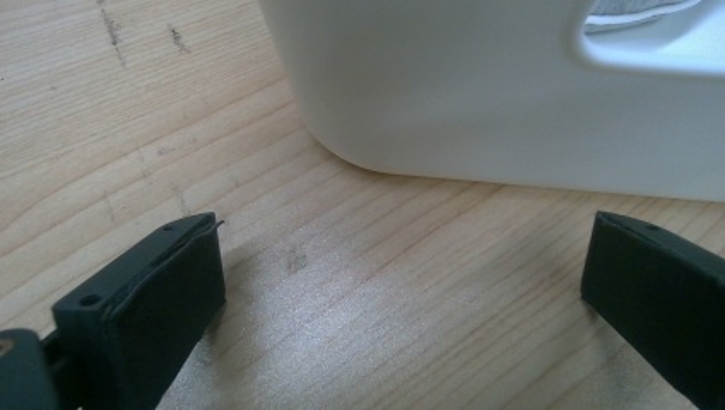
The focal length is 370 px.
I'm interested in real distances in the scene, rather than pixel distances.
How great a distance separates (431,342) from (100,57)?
151 mm

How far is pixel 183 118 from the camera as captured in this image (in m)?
0.123

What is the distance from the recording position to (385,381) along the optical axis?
9.0 centimetres

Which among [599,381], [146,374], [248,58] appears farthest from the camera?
[248,58]

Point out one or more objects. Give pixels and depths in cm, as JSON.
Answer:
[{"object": "white bin", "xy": [479, 94], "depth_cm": 8.1}]

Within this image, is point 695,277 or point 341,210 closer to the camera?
point 695,277

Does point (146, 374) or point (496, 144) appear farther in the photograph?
point (496, 144)

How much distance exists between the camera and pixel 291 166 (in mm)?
116

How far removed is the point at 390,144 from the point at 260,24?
84 mm

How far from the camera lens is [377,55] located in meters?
0.075

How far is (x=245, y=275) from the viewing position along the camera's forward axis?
10.1 centimetres

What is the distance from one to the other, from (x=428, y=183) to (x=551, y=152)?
0.114 ft

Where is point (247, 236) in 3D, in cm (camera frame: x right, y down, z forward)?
(-3.3, 0.9, 10.6)

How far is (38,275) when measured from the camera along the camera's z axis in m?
0.100

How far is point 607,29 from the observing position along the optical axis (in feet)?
0.460

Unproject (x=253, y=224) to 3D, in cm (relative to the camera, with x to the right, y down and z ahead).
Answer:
(-3.2, 0.6, 10.7)

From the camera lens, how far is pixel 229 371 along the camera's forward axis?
0.298 feet

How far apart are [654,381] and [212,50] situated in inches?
6.53
